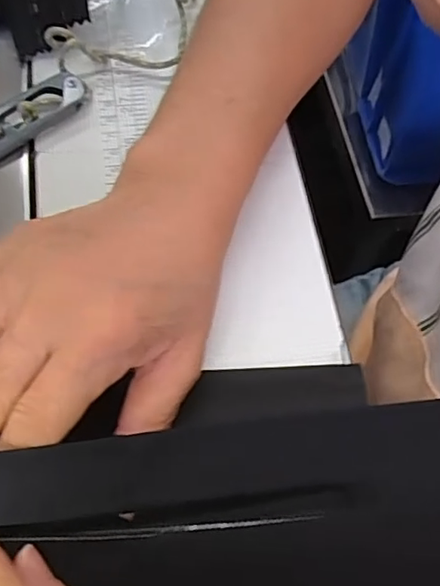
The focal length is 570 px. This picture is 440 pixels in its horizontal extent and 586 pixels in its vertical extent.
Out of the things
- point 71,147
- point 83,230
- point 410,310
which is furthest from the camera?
point 410,310

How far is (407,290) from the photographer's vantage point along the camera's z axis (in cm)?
30.9

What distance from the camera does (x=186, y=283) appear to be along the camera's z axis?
0.642ft

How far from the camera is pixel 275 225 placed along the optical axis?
284 mm

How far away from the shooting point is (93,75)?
291 millimetres

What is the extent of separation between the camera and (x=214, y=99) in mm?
235

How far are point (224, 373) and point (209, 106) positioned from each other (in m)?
0.106

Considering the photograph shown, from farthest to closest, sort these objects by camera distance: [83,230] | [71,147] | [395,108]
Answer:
[395,108], [71,147], [83,230]

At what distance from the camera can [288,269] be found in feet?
0.944

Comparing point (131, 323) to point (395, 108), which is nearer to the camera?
point (131, 323)

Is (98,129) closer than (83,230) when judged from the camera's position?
No

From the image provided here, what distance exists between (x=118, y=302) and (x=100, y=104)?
147mm

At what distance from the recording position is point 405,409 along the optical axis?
0.202 metres

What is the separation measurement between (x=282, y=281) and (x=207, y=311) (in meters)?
0.092

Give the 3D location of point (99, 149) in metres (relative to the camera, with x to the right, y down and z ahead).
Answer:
(-0.056, -0.066, 0.268)

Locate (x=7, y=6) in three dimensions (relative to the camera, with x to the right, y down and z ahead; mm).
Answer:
(-107, -143, 293)

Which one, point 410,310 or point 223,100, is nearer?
point 223,100

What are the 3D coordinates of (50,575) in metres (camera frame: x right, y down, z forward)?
(-0.052, 0.087, 0.167)

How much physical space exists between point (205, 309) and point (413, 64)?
16.66 inches

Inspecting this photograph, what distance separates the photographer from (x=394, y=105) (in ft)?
1.852

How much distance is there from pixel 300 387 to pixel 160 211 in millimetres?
83

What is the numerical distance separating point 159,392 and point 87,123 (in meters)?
0.146

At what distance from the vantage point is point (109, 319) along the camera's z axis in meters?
0.168
